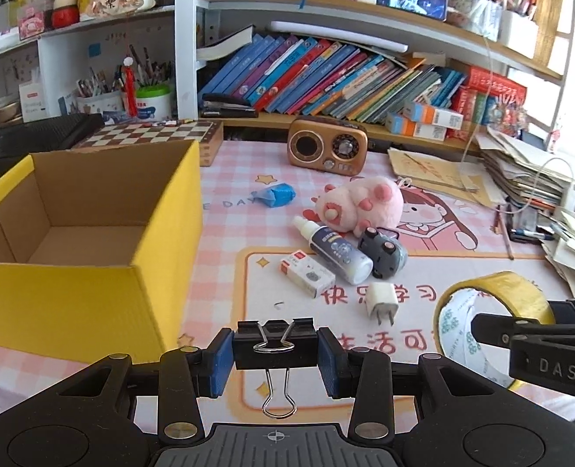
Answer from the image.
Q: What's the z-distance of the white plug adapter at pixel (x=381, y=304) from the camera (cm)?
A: Close to 30 cm.
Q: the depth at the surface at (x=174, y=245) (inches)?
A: It's 10 in away.
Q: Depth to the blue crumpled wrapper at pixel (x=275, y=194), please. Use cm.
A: 46 cm or so.
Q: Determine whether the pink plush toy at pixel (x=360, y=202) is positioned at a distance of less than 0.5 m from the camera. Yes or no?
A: yes
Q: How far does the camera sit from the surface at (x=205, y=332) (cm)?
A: 28 cm.
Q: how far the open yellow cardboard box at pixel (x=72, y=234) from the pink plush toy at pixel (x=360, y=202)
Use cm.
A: I get 38 cm.
